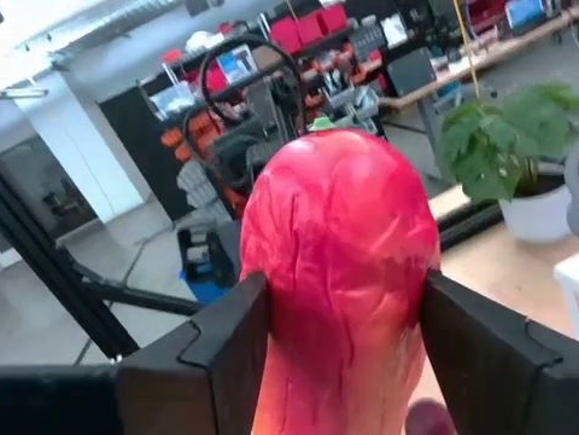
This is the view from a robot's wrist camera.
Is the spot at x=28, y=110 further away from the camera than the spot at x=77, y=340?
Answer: yep
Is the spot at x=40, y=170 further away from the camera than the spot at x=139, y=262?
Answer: yep
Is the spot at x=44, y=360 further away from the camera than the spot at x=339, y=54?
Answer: yep
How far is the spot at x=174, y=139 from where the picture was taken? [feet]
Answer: 8.2
